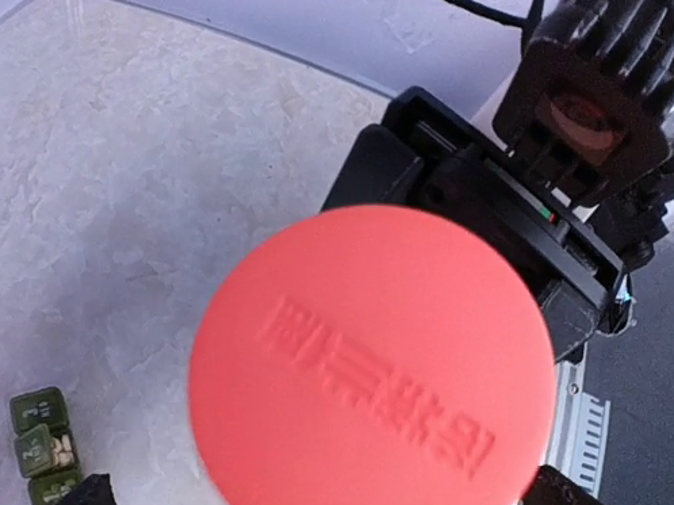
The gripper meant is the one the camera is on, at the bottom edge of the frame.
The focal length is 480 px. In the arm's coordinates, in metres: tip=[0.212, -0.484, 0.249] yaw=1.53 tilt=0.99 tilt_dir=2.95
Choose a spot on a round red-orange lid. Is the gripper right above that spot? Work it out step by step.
Round red-orange lid: at (374, 379)
Where the gripper would land: (320, 502)
Offset right in the image ~ -0.004 m
Offset up in the image ~ 0.013 m
Image right, in the arm's axes = (cos(yaw), sin(yaw)) = (cos(1.53), sin(1.53)) = (0.041, 0.999)
Image up, in the arm's axes = (-sin(yaw), cos(yaw)) = (-0.999, 0.041)
Move = offset right * image right + offset up * image up = -0.004 * (0.041, 0.999) + 0.013 * (-0.999, 0.041) = (-0.013, -0.003) m
Target = tip + move = (0.212, -0.484) + (-0.013, -0.003) = (0.199, -0.487) m
Distance to move = sqrt((-0.013)**2 + (-0.003)**2) = 0.013 m
Lined up (within 0.02 m)? 0.013 < 0.02, so yes
